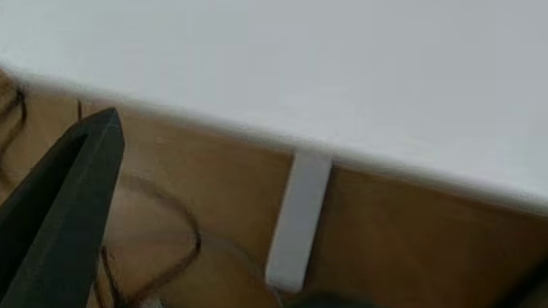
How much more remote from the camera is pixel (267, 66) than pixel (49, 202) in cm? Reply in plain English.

Pixel (267, 66) sits 23.3 centimetres further back.

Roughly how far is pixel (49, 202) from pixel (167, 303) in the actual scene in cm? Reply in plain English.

About 61.3 centimetres, straight-line.

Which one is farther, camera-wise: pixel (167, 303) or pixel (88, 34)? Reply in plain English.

Pixel (167, 303) is farther.

